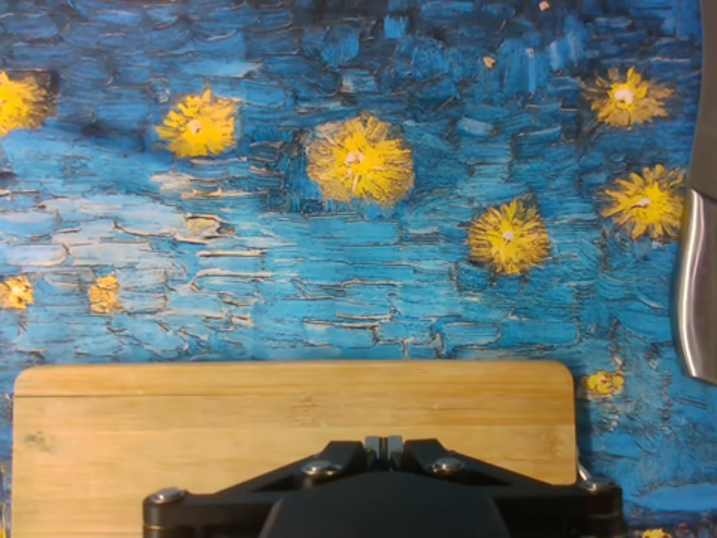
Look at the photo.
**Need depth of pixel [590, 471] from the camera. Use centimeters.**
41.9

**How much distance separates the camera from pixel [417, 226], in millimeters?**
430

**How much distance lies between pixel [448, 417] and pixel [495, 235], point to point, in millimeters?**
119

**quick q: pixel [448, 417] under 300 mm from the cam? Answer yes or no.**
No.

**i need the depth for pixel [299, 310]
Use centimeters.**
42.9

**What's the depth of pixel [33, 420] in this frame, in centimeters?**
41.5

